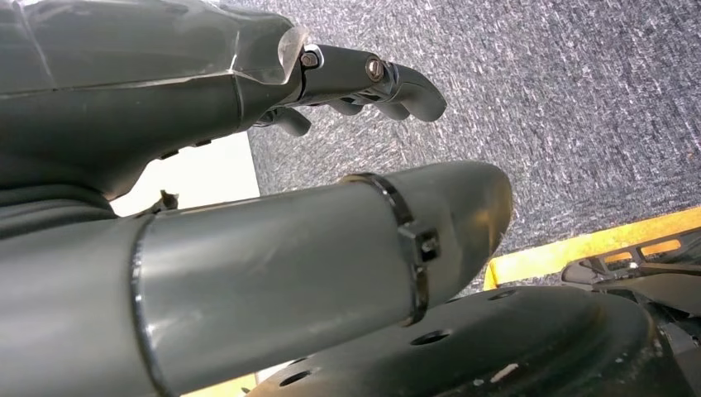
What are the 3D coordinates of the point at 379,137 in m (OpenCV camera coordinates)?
(0.061, -0.149, 0.829)

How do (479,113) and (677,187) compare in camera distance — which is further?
(479,113)

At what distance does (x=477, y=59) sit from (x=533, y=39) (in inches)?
3.88

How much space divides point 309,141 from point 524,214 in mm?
609

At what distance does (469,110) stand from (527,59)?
125 millimetres

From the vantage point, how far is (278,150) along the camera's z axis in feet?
3.672

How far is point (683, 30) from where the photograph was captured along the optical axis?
45.6 centimetres

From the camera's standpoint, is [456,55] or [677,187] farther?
[456,55]

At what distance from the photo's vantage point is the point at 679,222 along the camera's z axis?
0.452 meters

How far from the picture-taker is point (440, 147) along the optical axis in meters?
0.715

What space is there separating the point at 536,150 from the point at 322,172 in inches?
21.57

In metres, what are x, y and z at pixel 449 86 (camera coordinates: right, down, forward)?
(0.189, -0.226, 0.695)

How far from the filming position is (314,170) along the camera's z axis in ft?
3.271

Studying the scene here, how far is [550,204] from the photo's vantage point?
1.876 feet

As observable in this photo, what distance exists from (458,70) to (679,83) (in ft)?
1.079

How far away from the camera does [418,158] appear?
2.471 ft

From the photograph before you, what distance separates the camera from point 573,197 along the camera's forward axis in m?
0.548

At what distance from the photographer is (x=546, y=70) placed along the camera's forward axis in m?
0.571

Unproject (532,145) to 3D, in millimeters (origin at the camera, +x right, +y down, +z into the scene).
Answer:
(300, -94, 589)

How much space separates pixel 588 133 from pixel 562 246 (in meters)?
0.177
